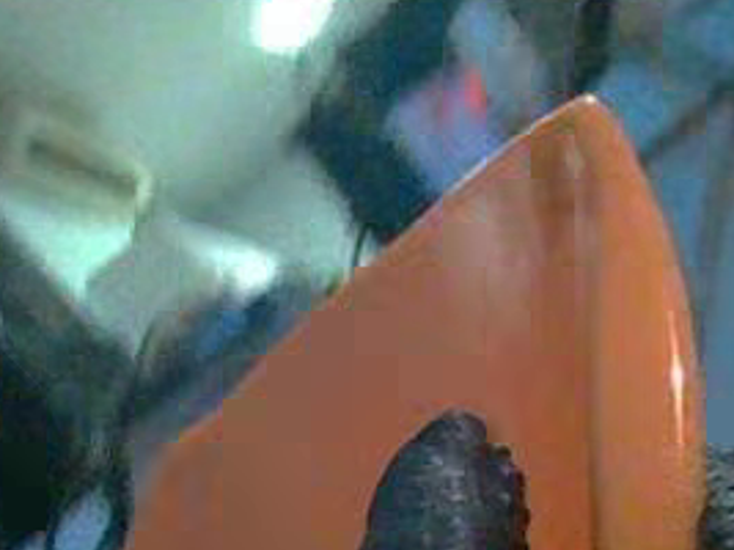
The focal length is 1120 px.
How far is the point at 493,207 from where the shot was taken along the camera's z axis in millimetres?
148

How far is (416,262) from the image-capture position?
6.60 inches

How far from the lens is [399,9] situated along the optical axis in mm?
582

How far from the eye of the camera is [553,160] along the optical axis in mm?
134

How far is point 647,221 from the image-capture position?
0.103 meters

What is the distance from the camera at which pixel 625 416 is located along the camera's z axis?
0.082 meters
